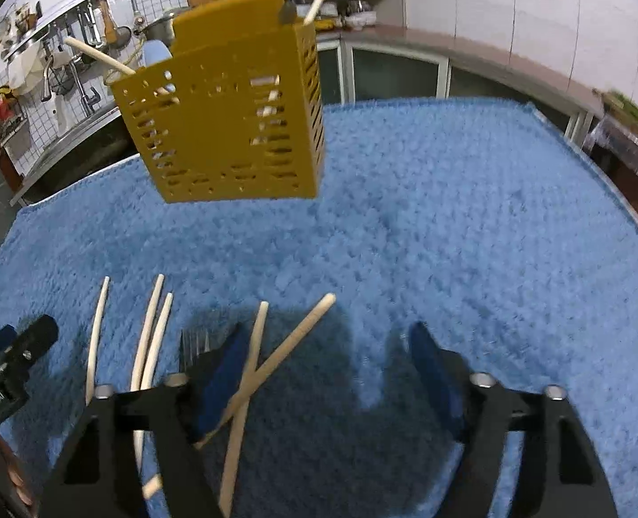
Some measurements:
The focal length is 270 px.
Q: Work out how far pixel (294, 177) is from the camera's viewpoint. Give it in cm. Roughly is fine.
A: 20 centimeters
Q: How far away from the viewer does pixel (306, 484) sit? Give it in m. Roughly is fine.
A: 0.10 meters
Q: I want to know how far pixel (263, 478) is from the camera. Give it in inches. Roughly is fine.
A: 4 inches
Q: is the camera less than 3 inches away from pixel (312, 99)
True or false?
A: false
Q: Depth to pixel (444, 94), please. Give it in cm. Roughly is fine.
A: 79 centimeters
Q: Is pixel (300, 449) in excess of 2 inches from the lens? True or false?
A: true
